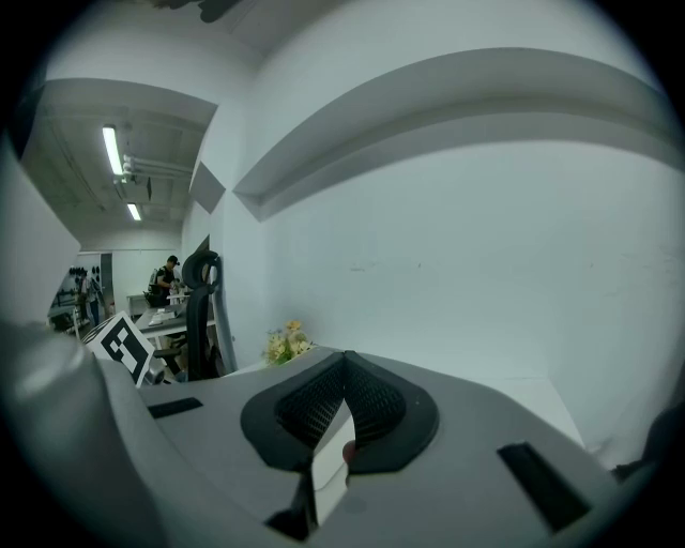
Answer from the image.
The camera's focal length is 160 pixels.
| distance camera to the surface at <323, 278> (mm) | 545 |
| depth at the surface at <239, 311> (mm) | 687 |
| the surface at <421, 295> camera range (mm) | 372 |
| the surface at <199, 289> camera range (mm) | 474 |
